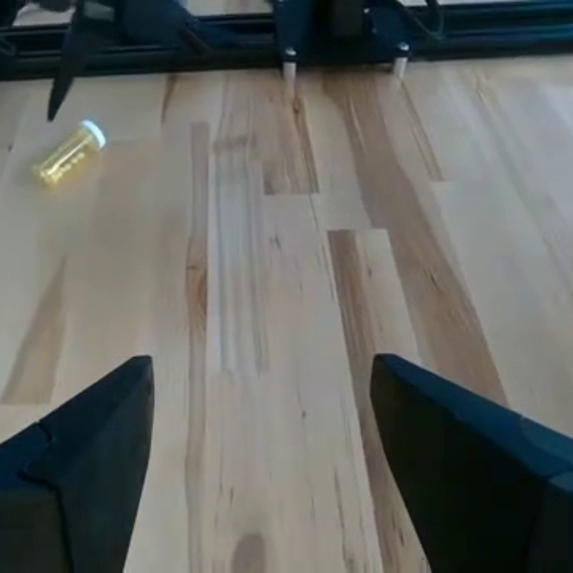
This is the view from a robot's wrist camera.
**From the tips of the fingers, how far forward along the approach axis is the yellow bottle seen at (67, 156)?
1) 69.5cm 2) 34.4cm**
2)

